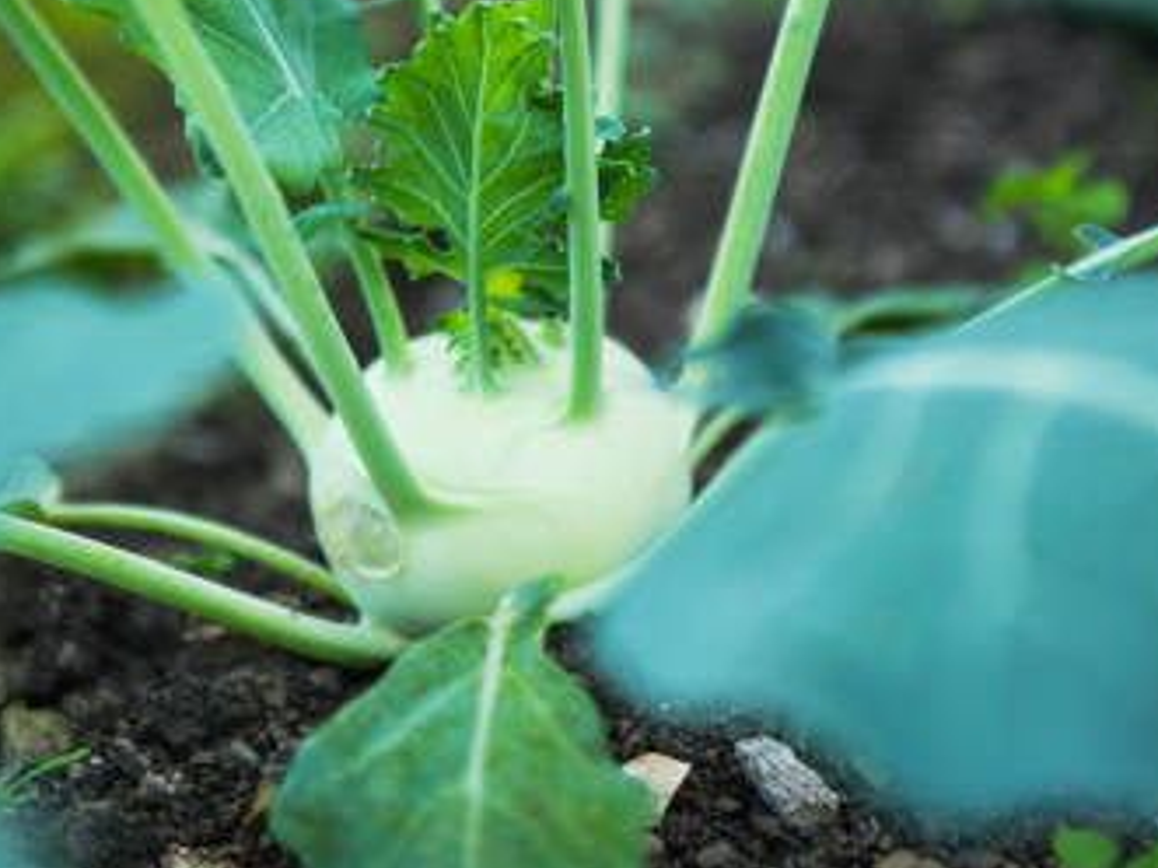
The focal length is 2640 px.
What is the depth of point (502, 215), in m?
0.556
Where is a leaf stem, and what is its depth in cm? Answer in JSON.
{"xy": [579, 33], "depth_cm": 51.4}
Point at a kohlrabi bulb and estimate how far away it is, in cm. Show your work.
Pixel: (502, 484)
Edges: (320, 537), (690, 428)
Span in pixels = sqrt((690 - 320)^2 + (537 - 428)^2) = 386 px
Actual span: about 8.0 cm
Distance = focal length * actual span / span in pixels = 2640 * 8.0 / 386 = 54.7 cm
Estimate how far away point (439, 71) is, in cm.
53.8
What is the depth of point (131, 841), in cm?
54.5
